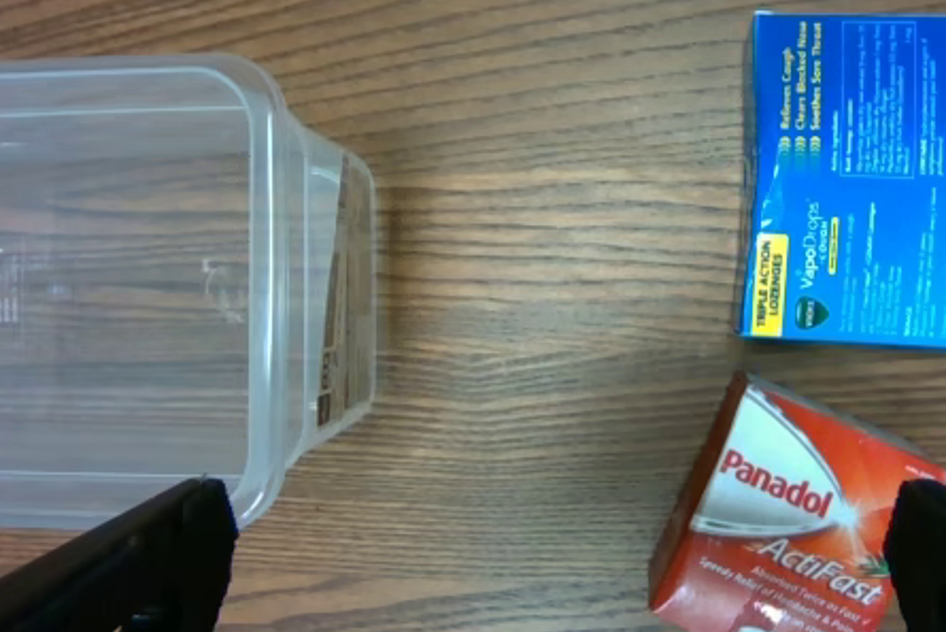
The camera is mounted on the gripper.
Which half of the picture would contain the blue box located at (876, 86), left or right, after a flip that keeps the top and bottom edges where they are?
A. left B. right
A. left
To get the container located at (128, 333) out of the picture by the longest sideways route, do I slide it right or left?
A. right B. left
A. right
